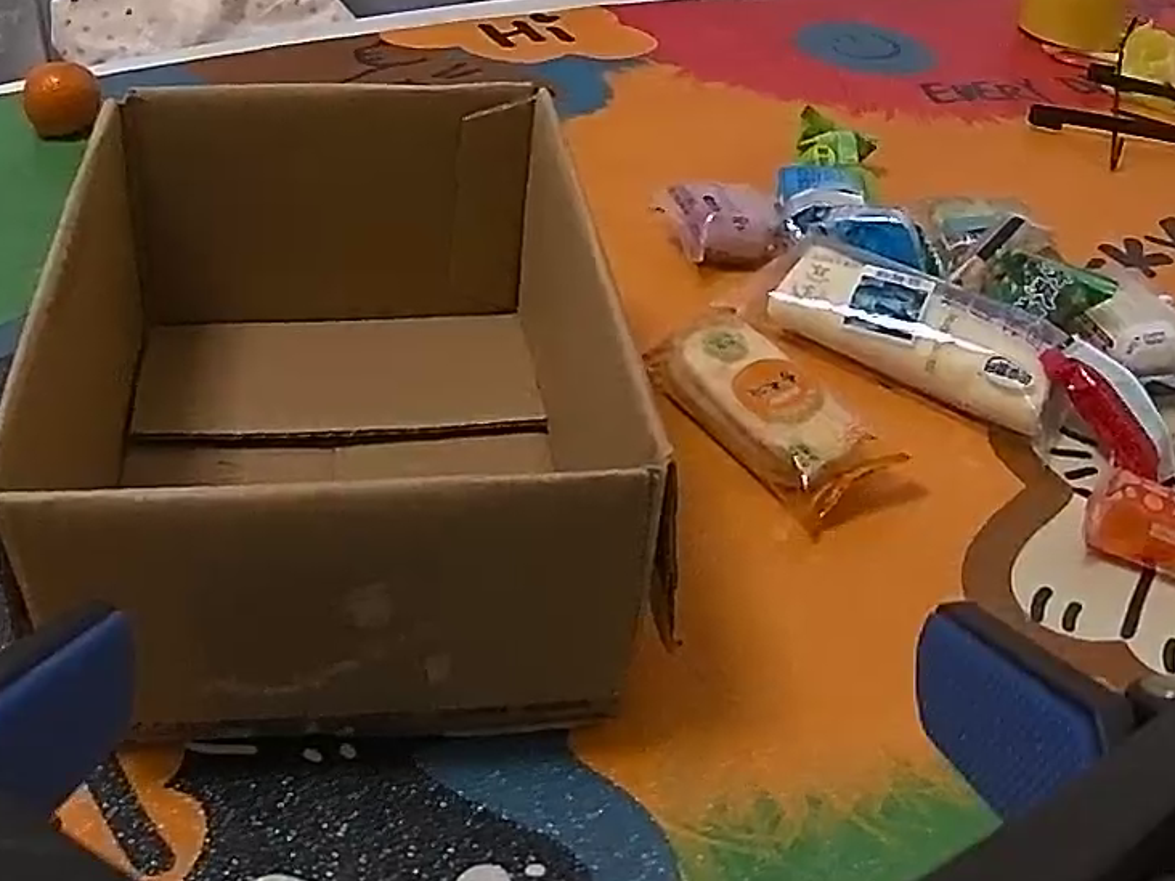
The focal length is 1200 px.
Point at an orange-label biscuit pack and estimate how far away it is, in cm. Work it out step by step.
Position in the image: (776, 405)
Edge pixels: (730, 456), (806, 375)
Apparent size = sqrt((806 - 730)**2 + (456 - 375)**2) = 111 px
Actual size ~ 3.9 cm
Depth = focal length * actual size / apparent size = 1200 * 3.9 / 111 = 42.2 cm
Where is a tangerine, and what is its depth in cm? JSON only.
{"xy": [56, 97], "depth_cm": 58.4}
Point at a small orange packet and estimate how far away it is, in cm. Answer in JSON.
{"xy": [1158, 525], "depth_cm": 36.1}
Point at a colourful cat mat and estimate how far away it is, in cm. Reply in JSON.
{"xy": [782, 700], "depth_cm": 33.0}
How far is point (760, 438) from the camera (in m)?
0.396
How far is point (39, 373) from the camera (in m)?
0.284
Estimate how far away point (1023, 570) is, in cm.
37.3
